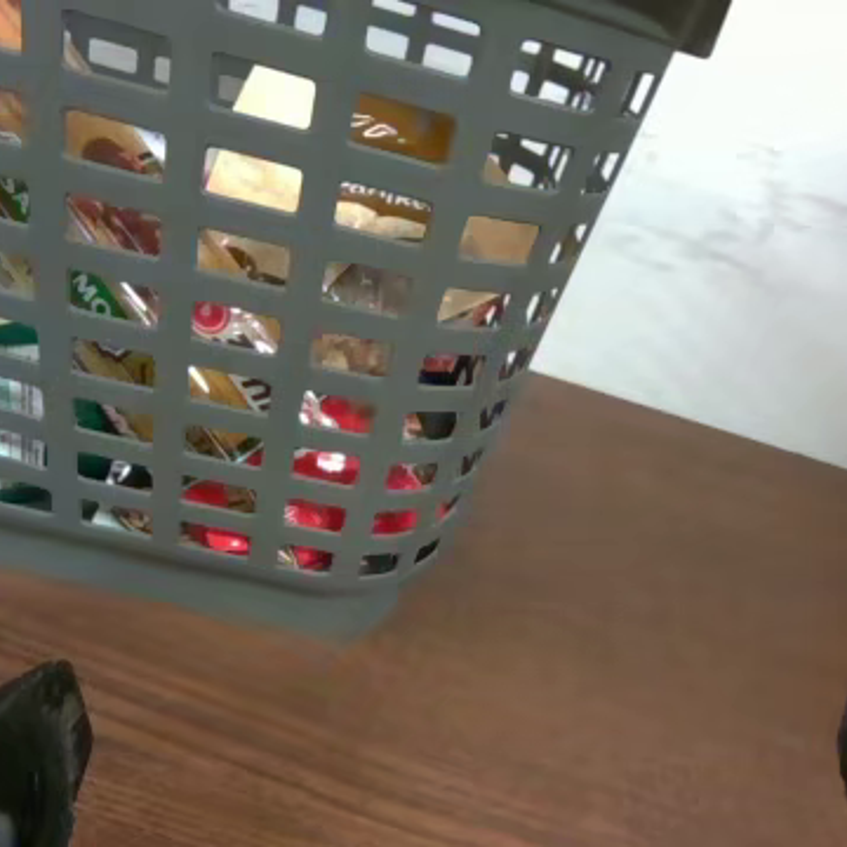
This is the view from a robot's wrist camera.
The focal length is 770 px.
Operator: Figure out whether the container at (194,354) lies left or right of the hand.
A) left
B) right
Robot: A) left
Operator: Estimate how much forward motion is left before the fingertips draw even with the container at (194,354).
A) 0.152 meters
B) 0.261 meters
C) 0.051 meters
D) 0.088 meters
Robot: A) 0.152 meters
